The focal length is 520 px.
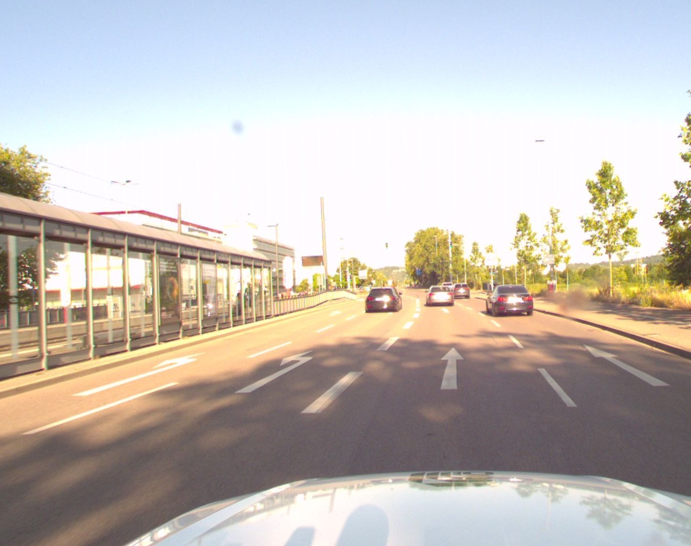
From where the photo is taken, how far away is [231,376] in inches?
383

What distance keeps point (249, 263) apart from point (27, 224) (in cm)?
1246

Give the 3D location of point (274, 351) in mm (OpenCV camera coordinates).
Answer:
(-1564, 1881, 13069)

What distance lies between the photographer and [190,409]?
719 cm

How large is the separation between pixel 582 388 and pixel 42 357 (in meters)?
11.5

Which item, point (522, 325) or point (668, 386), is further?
point (522, 325)

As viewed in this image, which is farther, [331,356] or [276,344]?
[276,344]

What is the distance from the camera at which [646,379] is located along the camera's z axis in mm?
7239

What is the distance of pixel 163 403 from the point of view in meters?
7.72

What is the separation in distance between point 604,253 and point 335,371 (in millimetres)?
24393

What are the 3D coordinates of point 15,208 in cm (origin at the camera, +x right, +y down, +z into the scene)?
(-565, -113, 1052)

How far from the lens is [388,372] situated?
29.7 feet

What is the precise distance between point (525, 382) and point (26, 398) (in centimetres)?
740

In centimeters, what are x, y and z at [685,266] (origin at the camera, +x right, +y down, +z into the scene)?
(4729, -88, 6478)

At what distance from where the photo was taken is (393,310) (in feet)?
91.8

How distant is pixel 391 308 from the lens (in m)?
28.1

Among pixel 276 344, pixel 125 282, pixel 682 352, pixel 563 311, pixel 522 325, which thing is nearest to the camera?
pixel 682 352

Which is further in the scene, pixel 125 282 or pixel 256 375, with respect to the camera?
pixel 125 282

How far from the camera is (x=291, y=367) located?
33.9 feet

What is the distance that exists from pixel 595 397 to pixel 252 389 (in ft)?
16.6

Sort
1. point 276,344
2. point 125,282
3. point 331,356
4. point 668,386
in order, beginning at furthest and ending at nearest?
1. point 276,344
2. point 125,282
3. point 331,356
4. point 668,386

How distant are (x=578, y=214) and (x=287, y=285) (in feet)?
56.5

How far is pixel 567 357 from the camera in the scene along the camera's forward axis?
9.85m
